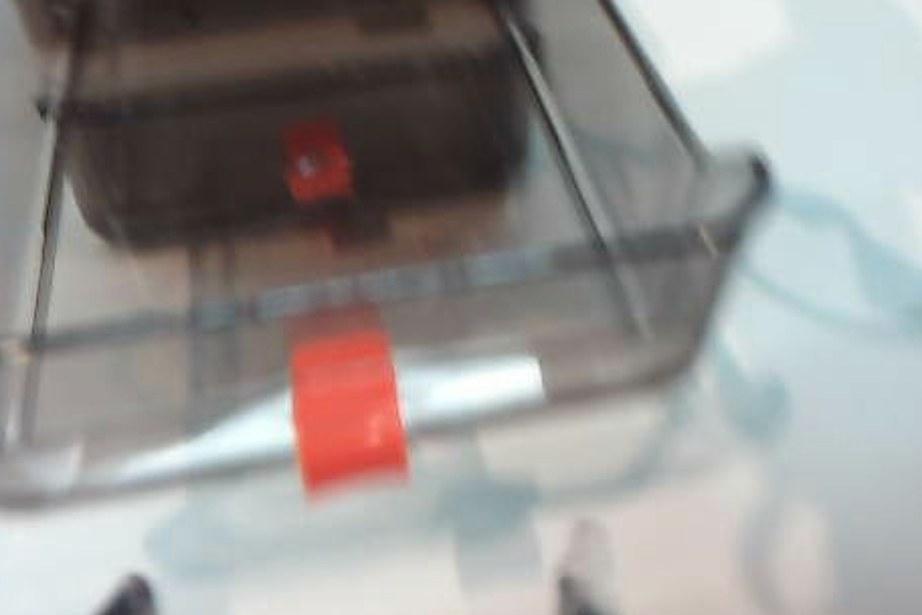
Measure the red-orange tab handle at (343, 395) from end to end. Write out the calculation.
Actual size ≈ 2.1 cm
Edges: (334, 336), (356, 476)
Size in the image = √((356 - 334)² + (476 - 336)²) = 142 px
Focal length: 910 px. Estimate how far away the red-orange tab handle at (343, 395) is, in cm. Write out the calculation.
Depth = focal length × actual size / size in the image = 910 × 2.1 / 142 = 13.5 cm
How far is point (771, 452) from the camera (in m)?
0.214
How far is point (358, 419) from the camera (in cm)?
12.6
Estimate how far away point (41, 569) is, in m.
0.197
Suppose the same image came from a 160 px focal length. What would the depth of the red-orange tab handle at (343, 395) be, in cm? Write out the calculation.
Depth = focal length × actual size / size in the image = 160 × 2.1 / 142 = 2.4 cm
